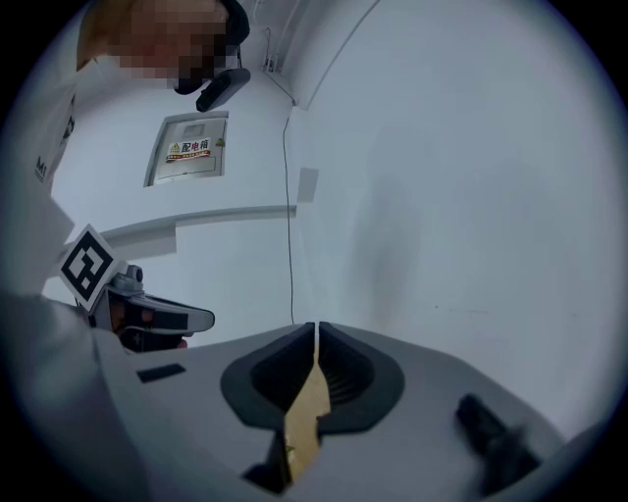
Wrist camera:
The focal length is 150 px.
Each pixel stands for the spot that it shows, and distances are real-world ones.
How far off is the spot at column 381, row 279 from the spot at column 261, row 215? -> 26.0 inches.
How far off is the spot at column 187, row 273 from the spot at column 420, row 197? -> 38.6 inches.
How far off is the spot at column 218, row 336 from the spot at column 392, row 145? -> 43.4 inches.
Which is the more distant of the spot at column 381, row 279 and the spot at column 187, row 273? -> The spot at column 187, row 273.
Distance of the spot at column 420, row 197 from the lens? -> 12.6 inches.
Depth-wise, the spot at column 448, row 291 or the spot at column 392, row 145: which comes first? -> The spot at column 448, row 291.
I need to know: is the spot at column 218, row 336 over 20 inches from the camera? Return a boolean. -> True
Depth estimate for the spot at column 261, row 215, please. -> 30.2 inches.
